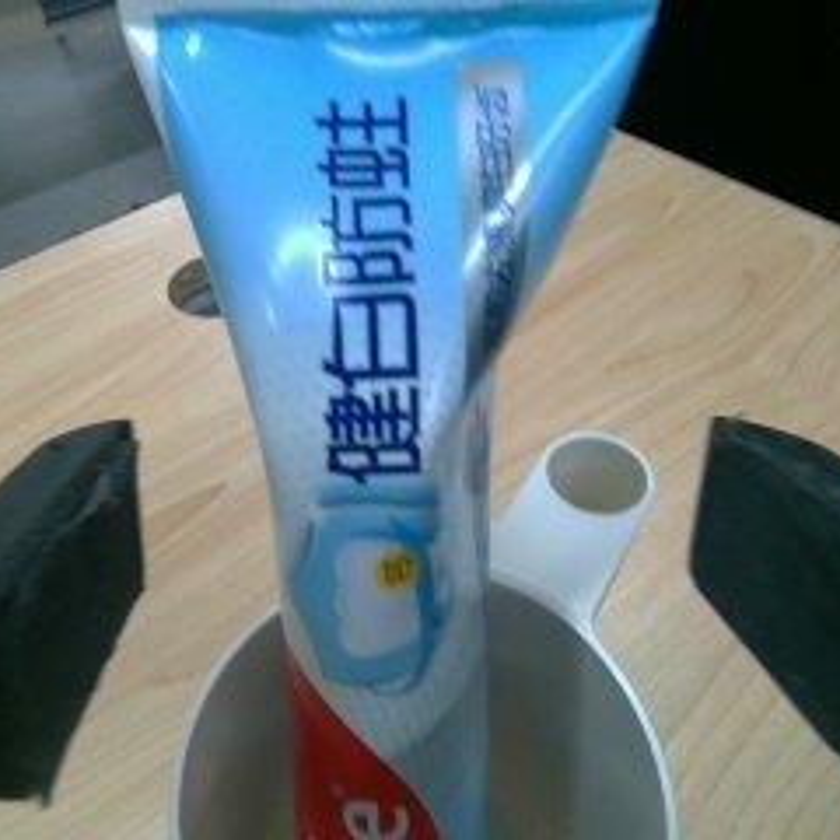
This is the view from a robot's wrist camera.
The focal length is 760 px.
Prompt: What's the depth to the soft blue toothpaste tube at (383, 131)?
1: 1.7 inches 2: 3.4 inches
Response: 2

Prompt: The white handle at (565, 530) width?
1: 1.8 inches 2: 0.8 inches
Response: 2

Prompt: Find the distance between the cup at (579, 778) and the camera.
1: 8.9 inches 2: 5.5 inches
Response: 2

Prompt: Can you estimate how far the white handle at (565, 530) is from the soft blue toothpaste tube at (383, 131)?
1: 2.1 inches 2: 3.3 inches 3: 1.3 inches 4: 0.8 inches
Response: 2

